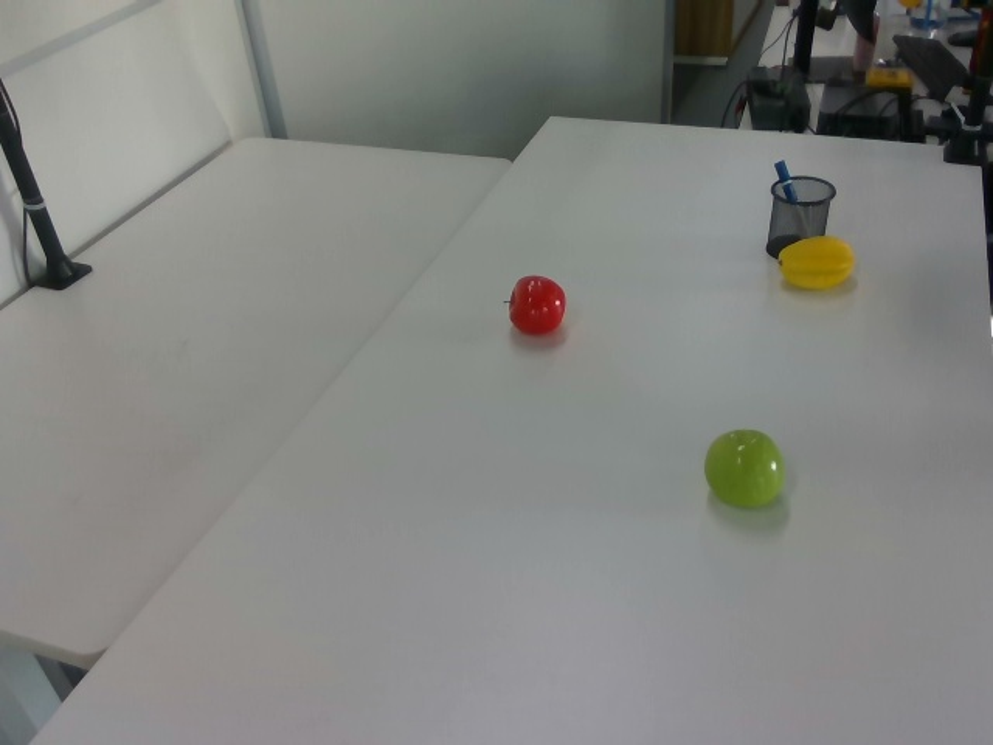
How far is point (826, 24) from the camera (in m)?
1.167
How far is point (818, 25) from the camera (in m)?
1.173
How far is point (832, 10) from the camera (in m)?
1.158
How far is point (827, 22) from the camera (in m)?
1.168
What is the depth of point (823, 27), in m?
1.169
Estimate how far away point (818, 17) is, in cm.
116.8
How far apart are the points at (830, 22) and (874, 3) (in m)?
0.093
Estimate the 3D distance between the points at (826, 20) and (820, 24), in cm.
0.8
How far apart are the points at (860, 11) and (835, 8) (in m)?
0.097
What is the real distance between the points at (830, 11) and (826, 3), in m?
0.012
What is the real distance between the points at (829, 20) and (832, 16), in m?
0.007
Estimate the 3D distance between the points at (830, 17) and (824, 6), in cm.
1.5
